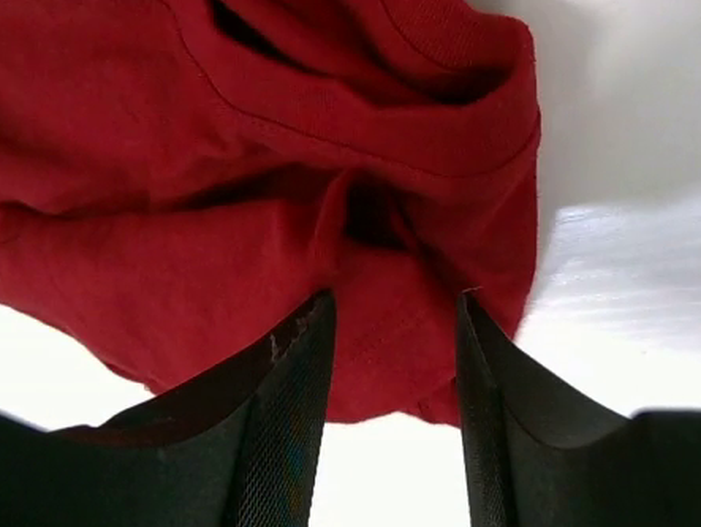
What's the z-distance of the spot at pixel (97, 407) from the camera?
1) 541 mm 2) 344 mm
Answer: 2
Quick one: the spot at pixel (464, 515) or the spot at pixel (114, 254), which is farther out from the camera?
1) the spot at pixel (114, 254) 2) the spot at pixel (464, 515)
Answer: 2
Camera-to-spot at pixel (508, 173) range?
1) 132 mm 2) 198 mm
Answer: 1
Quick one: depth of the spot at pixel (565, 363)?
1) 117 mm 2) 180 mm
Answer: 2
In terms of distance to the camera, which is greater: the spot at pixel (640, 147) or the spot at pixel (187, 64)?
1) the spot at pixel (187, 64) 2) the spot at pixel (640, 147)
Answer: 1
